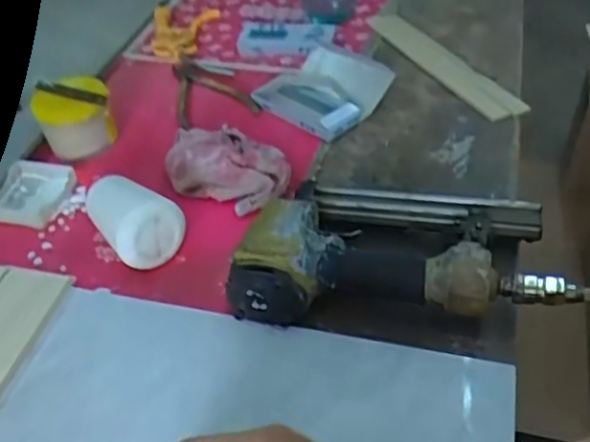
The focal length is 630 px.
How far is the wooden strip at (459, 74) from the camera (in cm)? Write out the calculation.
Edges: (371, 17), (513, 115)
Physical span ≈ 21.3 cm
Span in the image = sqrt((513 - 371)^2 + (115 - 17)^2) = 173 px
Distance from the camera = focal length * physical span / span in the image = 630 * 21.3 / 173 = 77.6 cm
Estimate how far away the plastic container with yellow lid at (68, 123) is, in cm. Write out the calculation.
Edges: (34, 117), (113, 117)
Physical span ≈ 8.7 cm
Span in the image = 113 - 34 = 79 px
Distance from the camera = focal length * physical span / span in the image = 630 * 8.7 / 79 = 69.4 cm
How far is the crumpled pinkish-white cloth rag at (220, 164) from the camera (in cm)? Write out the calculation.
Edges: (170, 147), (285, 191)
Physical span ≈ 12.5 cm
Span in the image = sqrt((285 - 170)^2 + (191 - 147)^2) = 123 px
Distance from the camera = focal length * physical span / span in the image = 630 * 12.5 / 123 = 64.0 cm
